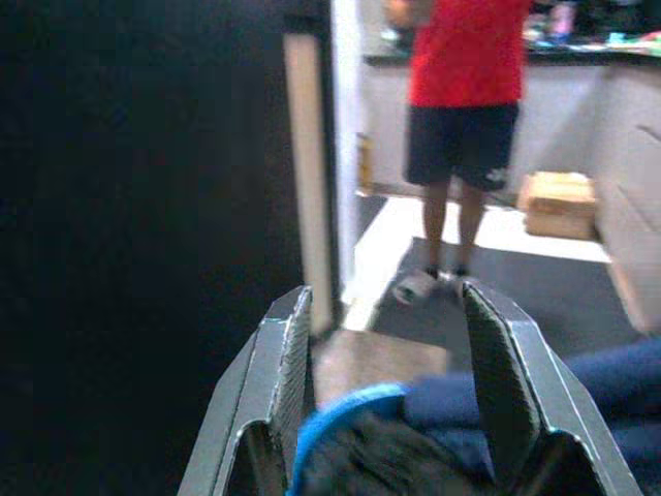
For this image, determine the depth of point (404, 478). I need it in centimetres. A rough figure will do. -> About 45 cm.
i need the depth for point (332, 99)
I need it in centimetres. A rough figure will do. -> 110 cm.
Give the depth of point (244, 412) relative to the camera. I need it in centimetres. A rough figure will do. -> Approximately 7 cm.
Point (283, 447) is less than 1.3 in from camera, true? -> no
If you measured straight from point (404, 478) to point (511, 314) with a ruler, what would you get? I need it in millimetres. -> 428 mm
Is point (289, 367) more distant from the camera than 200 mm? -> no
